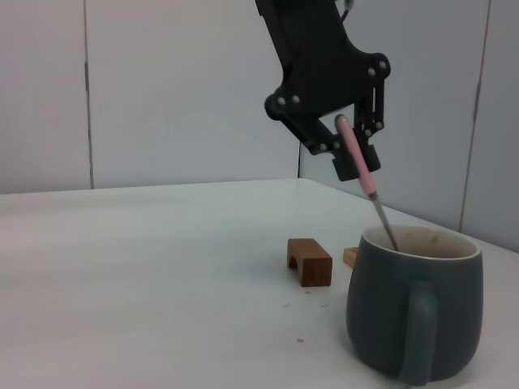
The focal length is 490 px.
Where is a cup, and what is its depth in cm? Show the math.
Location: (388, 323)
Edges: (348, 297), (481, 314)
Size in pixels = √((481 - 348)² + (314 - 297)²) = 134 px
Real size ≈ 8.8 cm
Distance = focal length · real size / size in pixels = 490 · 8.8 / 134 = 32.2 cm
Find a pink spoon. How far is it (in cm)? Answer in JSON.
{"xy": [357, 160], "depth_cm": 35.6}
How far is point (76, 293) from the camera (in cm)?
43.8
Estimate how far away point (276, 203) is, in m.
0.804
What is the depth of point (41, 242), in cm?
56.2
